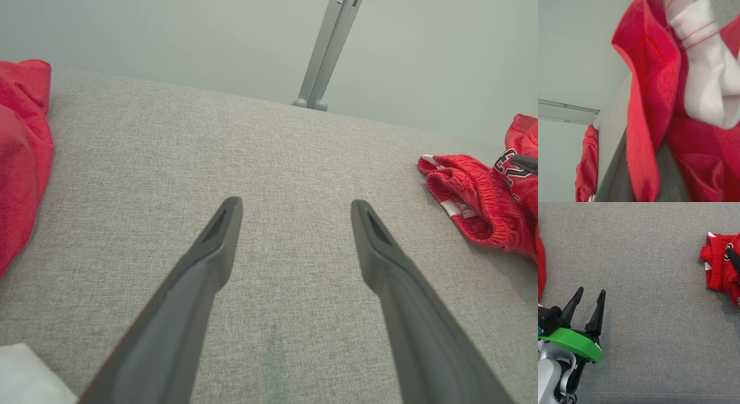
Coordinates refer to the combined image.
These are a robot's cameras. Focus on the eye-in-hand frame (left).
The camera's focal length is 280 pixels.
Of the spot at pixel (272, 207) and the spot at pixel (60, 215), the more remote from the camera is the spot at pixel (272, 207).
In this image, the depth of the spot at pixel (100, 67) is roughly 54.7 cm.
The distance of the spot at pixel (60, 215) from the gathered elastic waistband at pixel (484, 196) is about 35.2 cm.
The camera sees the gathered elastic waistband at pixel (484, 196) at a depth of 24.8 cm.
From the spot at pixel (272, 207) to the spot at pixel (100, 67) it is 54.6 cm.
